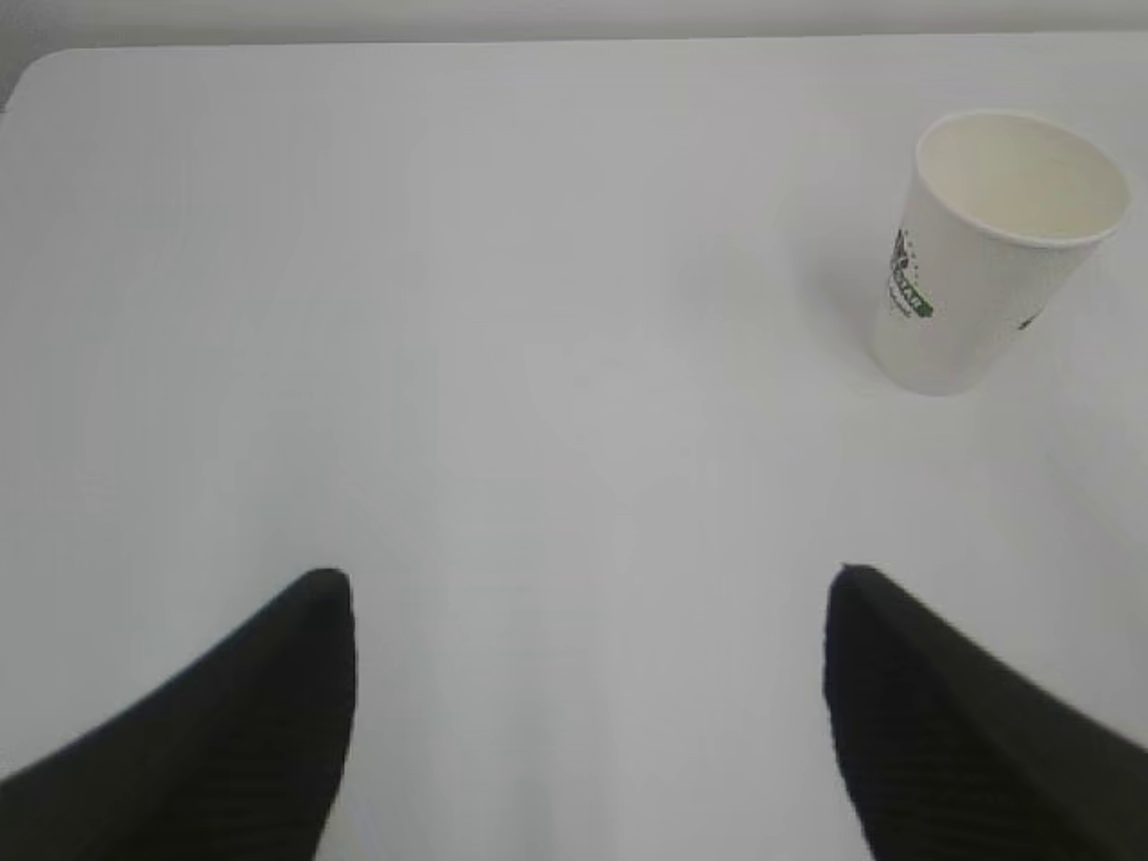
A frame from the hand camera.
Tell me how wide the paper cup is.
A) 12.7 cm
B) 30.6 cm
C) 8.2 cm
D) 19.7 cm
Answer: C
